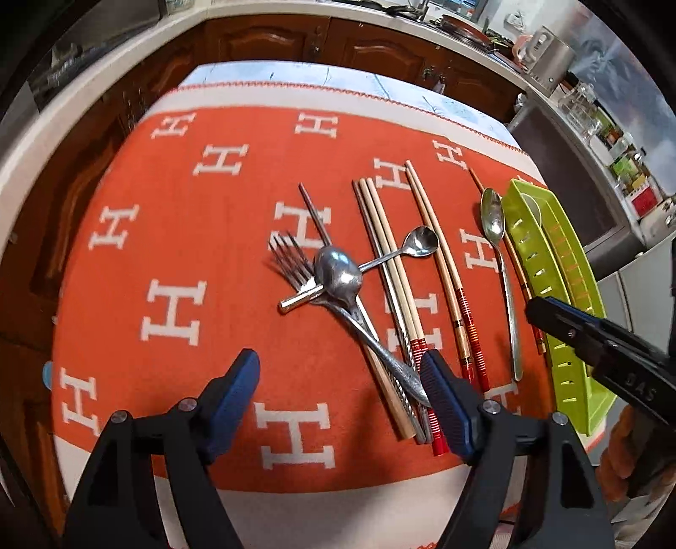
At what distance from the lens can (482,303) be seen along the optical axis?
207mm

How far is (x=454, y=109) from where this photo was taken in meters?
0.378

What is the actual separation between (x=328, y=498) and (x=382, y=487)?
3.8cm

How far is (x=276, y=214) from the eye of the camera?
0.643 feet

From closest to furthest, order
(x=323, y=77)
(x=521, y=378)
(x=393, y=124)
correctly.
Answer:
(x=521, y=378) → (x=393, y=124) → (x=323, y=77)

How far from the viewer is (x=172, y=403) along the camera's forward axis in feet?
0.427

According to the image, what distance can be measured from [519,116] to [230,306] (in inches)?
43.00

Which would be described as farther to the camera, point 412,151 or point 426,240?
point 412,151

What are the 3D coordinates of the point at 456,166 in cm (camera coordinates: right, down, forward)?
(15.1, -15.1, 27.8)

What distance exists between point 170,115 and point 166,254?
21.7 cm

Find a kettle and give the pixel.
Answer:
(549, 58)

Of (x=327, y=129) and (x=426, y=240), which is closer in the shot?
(x=426, y=240)

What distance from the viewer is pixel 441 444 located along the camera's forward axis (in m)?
0.152

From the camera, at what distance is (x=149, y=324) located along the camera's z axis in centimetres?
14.5

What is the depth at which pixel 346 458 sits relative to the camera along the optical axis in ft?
0.461

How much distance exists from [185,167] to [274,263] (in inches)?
5.47

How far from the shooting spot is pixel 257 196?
199 mm

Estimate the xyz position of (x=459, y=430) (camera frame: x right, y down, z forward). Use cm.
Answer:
(3.9, 4.7, 6.8)
